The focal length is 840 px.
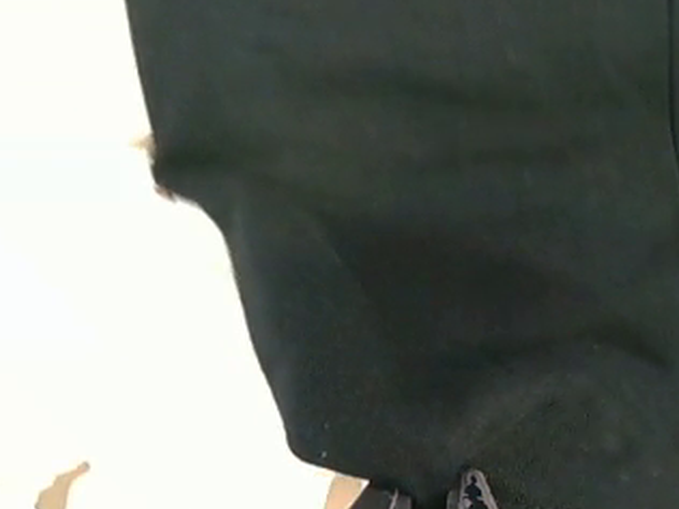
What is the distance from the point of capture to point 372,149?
21.7 centimetres

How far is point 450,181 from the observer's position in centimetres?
22.2

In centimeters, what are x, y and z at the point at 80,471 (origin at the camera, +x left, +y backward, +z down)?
(6.5, -22.2, 5.6)

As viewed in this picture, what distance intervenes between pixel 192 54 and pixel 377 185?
0.053 metres

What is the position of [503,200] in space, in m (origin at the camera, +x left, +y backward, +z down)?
(-0.045, -0.225, -0.015)

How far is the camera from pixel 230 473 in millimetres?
231

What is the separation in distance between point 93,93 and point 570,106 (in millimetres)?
118

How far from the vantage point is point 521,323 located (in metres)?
0.224

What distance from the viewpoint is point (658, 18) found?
0.221 metres

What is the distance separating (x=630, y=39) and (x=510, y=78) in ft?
0.117

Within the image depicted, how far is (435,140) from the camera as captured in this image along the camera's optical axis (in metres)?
0.219

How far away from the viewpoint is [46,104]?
0.202m

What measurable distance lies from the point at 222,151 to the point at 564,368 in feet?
0.337

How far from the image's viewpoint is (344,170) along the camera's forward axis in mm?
216

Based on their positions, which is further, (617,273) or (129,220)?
(617,273)

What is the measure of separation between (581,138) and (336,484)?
0.119 m

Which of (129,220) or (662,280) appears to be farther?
(662,280)

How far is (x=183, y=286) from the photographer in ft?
0.712

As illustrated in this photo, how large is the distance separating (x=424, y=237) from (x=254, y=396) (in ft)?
0.203

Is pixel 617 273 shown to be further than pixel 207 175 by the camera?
Yes

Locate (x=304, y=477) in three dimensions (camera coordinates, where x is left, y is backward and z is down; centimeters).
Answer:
(1.0, -23.6, 6.3)
